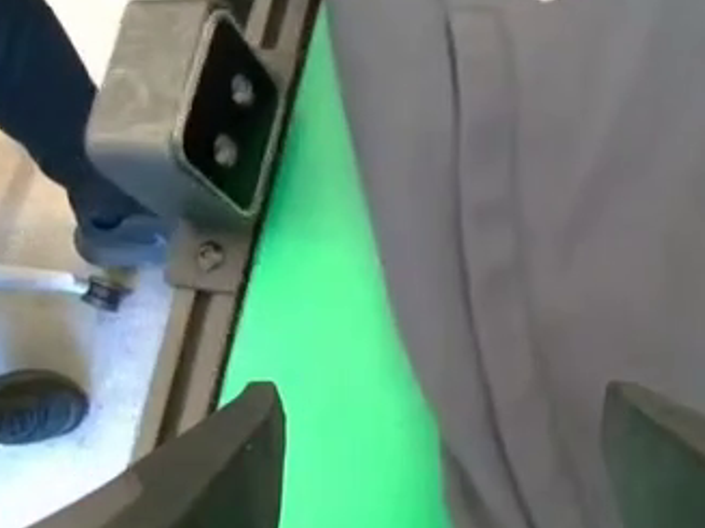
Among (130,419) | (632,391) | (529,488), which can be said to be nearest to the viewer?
(632,391)

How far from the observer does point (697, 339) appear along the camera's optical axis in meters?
0.171

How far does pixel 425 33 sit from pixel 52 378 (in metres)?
0.991

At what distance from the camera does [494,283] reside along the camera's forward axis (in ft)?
0.598

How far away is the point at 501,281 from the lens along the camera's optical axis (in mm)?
182

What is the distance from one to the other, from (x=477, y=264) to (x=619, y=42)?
77 millimetres

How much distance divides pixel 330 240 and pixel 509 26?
8.1 centimetres

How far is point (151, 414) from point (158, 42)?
0.334 ft

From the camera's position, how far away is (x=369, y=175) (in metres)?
0.199

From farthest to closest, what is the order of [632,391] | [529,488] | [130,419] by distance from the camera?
[130,419], [529,488], [632,391]

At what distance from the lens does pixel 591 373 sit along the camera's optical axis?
0.175 m

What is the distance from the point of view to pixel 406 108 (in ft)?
0.663

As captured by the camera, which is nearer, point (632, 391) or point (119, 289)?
point (632, 391)

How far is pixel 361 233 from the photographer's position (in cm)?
20.8

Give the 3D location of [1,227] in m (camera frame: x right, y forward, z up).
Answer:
(-0.573, 1.162, 0.058)

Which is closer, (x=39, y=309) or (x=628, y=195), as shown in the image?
(x=628, y=195)

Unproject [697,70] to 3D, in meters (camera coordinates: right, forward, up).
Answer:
(0.094, 0.190, 0.053)

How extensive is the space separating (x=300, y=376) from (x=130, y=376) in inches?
36.51

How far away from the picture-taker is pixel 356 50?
0.700 ft

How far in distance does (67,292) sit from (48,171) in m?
0.227

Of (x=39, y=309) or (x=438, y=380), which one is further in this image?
(x=39, y=309)

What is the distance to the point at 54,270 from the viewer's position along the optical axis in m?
1.112

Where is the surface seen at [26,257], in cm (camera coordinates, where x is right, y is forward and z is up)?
(-51.9, 113.4, 0.9)
